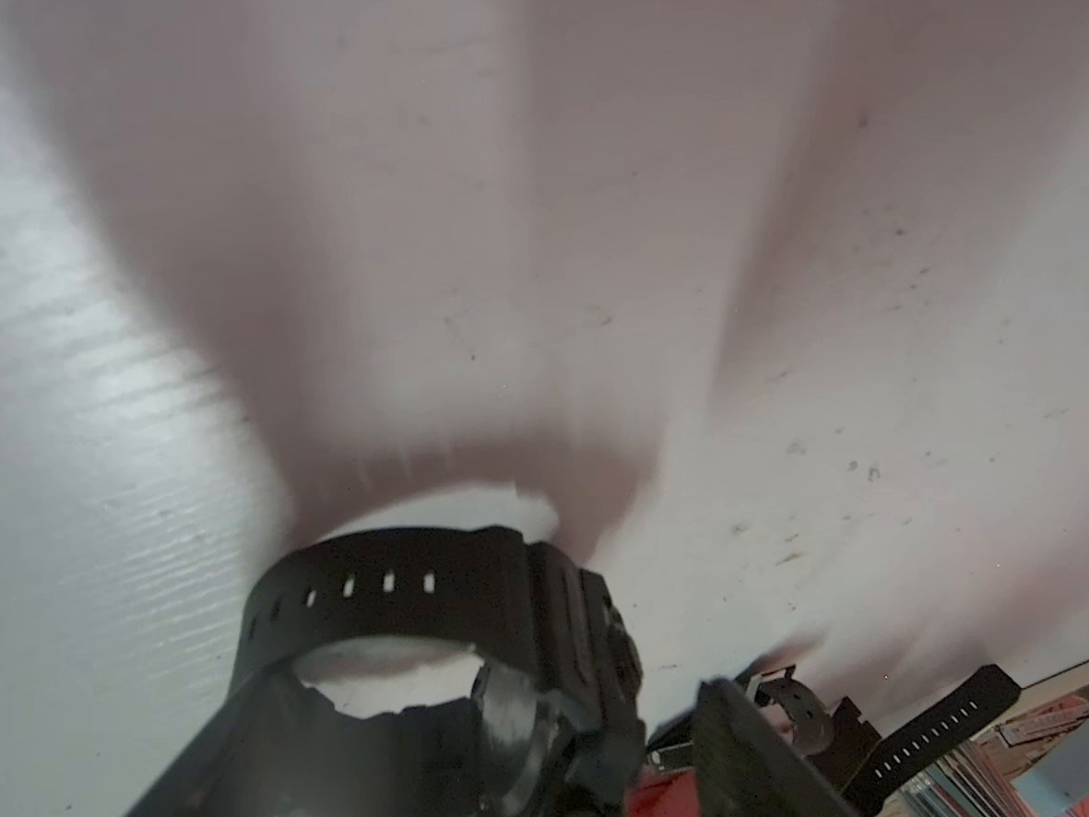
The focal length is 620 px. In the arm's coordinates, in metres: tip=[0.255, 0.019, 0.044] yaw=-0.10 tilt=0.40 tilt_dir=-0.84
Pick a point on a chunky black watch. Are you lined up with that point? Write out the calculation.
Chunky black watch: pixel (557, 681)
Where the gripper would land: (447, 591)
Error right in the picture ≈ 0.017 m
Error up in the picture ≈ -0.015 m
Picture right, in the arm's axes = (cos(yaw), sin(yaw)) = (cos(-0.10), sin(-0.10)) = (0.995, -0.100)
Picture up, in the arm's axes = (-sin(yaw), cos(yaw)) = (0.100, 0.995)
Move = error right × picture right + error up × picture up = 0.017 × (0.995, -0.100) + (-0.015) × (0.100, 0.995) = (0.015, -0.017) m
Target = tip + move = (0.255, 0.019) + (0.015, -0.017) = (0.270, 0.002) m
Distance to move = √(0.015² + (-0.017)²) = 0.023 m
Lined up (within 0.02 m)? 0.023 ≥ 0.02, so no
